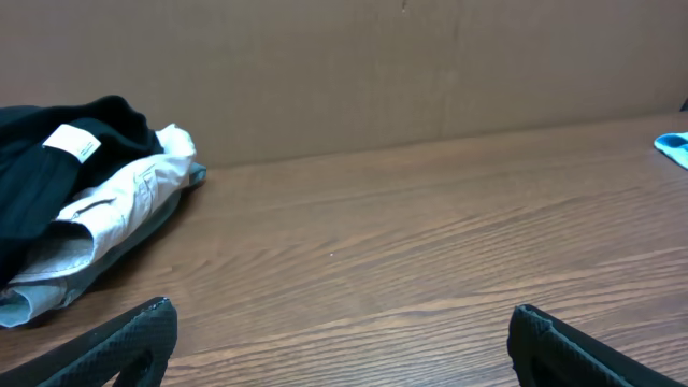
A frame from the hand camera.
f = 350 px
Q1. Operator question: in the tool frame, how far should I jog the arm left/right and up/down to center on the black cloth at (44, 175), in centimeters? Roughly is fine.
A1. Left by 24 cm, down by 4 cm

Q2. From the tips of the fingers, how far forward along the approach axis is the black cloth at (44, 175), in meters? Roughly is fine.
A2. 0.18 m

